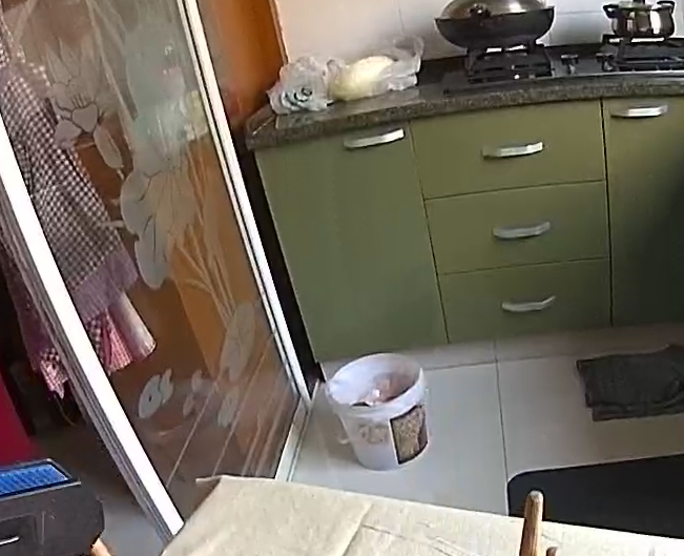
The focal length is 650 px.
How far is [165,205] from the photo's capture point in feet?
4.127

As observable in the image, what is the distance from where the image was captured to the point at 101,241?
1.019m

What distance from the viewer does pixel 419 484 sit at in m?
1.487

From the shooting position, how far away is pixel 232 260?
1.541 metres

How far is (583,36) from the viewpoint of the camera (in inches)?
73.82

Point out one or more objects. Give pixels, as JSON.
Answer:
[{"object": "glass sliding door", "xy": [86, 157]}]

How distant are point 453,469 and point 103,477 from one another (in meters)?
1.077

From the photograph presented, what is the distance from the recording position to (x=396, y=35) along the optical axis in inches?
78.10

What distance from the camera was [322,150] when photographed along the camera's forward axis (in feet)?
5.351

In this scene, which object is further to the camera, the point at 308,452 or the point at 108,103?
the point at 308,452

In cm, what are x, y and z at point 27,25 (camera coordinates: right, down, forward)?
(-48.2, -41.0, 86.1)

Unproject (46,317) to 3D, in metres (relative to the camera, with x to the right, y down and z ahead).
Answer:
(-0.414, 0.036, 0.843)

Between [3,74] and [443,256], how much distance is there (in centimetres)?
121.5

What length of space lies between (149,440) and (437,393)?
959 mm

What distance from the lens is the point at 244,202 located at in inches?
64.47

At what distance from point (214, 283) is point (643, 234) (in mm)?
1090

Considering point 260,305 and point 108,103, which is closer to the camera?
point 108,103

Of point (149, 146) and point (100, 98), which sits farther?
point (149, 146)
